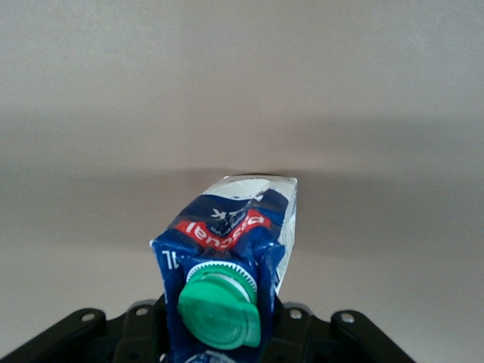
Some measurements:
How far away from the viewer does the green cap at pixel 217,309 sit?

10.4 centimeters.

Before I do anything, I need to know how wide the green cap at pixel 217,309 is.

3.0 centimeters.

